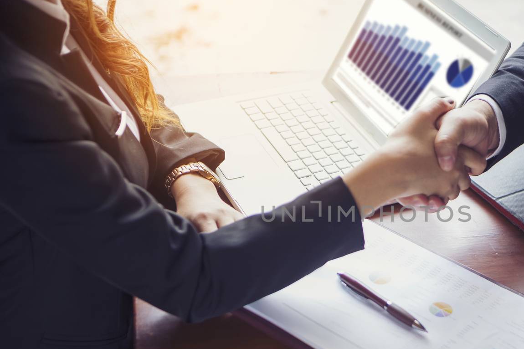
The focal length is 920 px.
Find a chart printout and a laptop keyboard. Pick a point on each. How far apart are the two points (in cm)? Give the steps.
Chart printout: pixel (416, 293), depth: about 101.3 cm
Laptop keyboard: pixel (305, 137), depth: about 129.1 cm
Difference in the image plane: about 23.9 cm
Depth difference = 129.1 - 101.3 = 27.8 cm
Total distance = sqrt(difference in the image plane^2 + depth difference^2) = sqrt(23.9^2 + 27.8^2) = 36.7 cm
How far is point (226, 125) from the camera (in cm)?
132.5
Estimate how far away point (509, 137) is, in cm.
120.8
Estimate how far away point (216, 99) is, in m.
1.379
